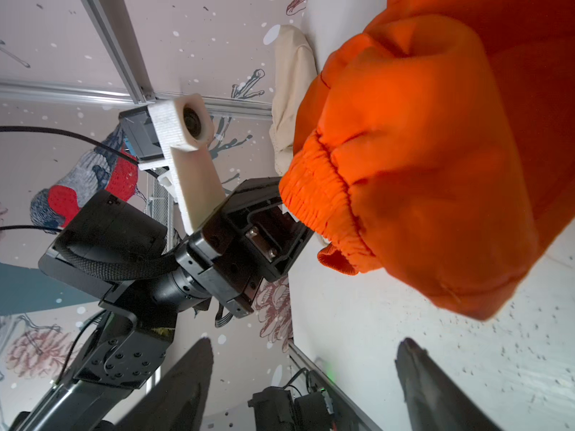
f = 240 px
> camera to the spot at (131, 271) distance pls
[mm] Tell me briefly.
Looks like 201 millimeters.
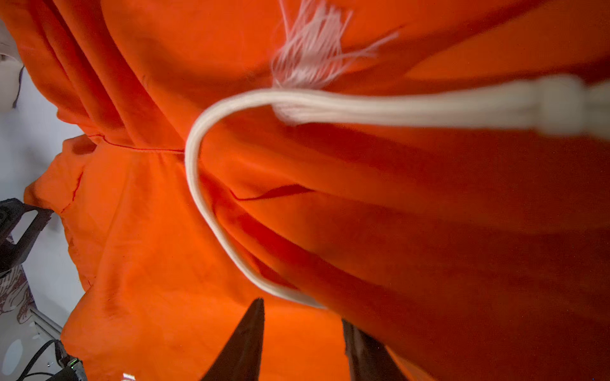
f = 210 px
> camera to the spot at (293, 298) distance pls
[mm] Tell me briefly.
Looks like 111 millimeters.
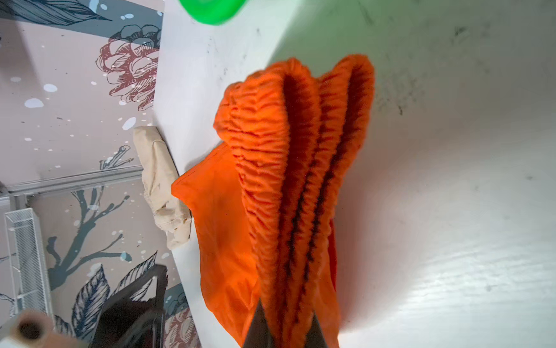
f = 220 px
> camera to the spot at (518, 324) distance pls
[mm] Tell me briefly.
Looks like 121 millimeters.
